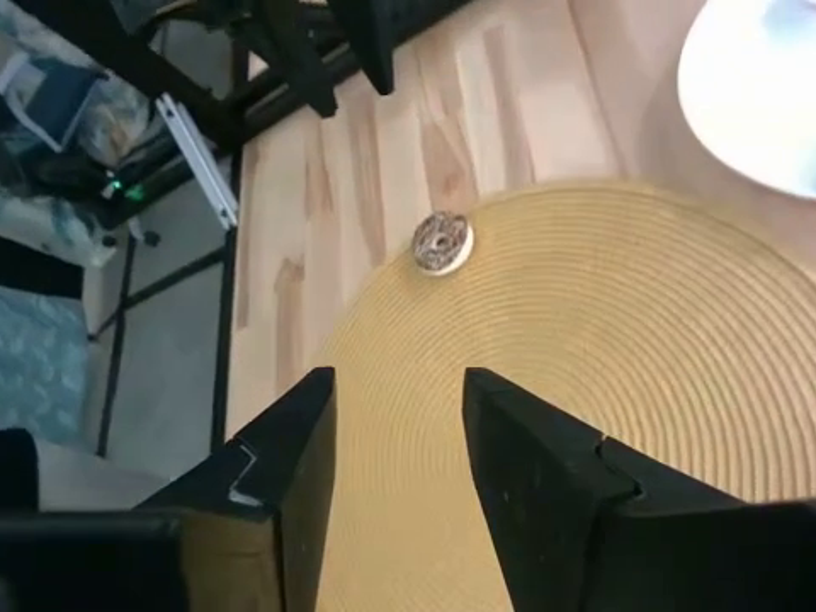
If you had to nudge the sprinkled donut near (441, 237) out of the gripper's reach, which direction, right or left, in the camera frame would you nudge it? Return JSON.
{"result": "right"}

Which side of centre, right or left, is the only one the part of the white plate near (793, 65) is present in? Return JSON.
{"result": "right"}

